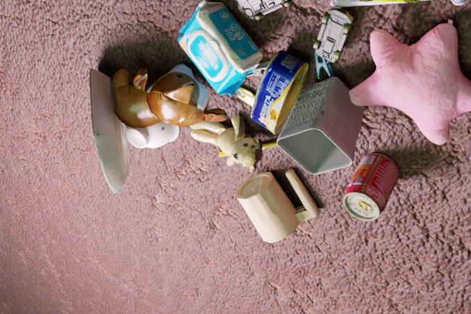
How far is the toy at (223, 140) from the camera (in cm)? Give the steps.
Opposite edges: (194, 124), (253, 172)
Physical span ≈ 13.7 cm
Span in the image = √((253 - 194)² + (172 - 124)²) = 76 px
Focal length ≈ 640 px
Depth = focal length · physical span / span in the image = 640 · 13.7 / 76 = 115.4 cm
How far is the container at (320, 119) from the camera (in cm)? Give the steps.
Opposite edges: (320, 81), (320, 173)
Physical span ≈ 14.0 cm
Span in the image = 173 - 81 = 92 px
Depth = focal length · physical span / span in the image = 640 · 14.0 / 92 = 97.4 cm
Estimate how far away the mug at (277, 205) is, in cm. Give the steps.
Opposite edges: (256, 174), (292, 232)
Physical span ≈ 12.8 cm
Span in the image = √((292 - 256)² + (232 - 174)²) = 68 px
Depth = focal length · physical span / span in the image = 640 · 12.8 / 68 = 120.5 cm
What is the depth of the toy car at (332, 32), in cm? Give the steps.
Opposite edges: (341, 10), (324, 59)
Physical span ≈ 7.5 cm
Span in the image = √((341 - 324)² + (59 - 10)²) = 52 px
Depth = focal length · physical span / span in the image = 640 · 7.5 / 52 = 92.3 cm
